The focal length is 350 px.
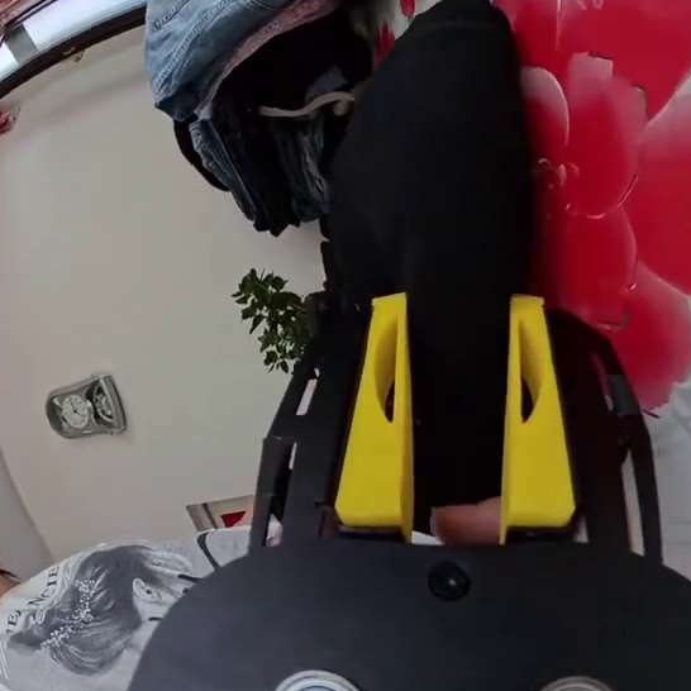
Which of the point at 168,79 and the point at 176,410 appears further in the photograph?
the point at 176,410

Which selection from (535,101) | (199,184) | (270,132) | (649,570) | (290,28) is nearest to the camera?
(649,570)

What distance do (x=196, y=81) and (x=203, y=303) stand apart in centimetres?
164.4

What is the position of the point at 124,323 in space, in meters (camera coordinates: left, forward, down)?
(1.374, 2.020, -0.099)

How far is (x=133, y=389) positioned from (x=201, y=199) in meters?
1.208

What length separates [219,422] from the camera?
2.096m

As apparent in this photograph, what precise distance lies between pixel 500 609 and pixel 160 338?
229.7 centimetres

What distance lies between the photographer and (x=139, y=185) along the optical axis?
1.921 meters

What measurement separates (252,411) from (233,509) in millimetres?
713

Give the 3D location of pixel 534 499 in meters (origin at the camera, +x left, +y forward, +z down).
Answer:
(-0.034, 0.058, 0.030)

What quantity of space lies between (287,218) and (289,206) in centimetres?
4.2

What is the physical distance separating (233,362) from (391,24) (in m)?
1.902

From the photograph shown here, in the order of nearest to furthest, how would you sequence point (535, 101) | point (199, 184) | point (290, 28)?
point (535, 101), point (290, 28), point (199, 184)

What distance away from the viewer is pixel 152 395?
2074 mm

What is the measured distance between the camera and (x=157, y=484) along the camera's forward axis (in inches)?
84.98

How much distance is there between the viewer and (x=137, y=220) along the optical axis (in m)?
1.948

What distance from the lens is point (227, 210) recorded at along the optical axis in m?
1.952

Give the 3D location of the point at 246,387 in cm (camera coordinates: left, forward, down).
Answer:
(58.3, 206.7, 24.8)

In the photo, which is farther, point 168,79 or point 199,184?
point 199,184

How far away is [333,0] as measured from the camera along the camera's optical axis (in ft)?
1.315

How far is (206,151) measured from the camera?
85.2 centimetres

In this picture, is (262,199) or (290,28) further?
(262,199)

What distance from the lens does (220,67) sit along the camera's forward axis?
0.469 meters
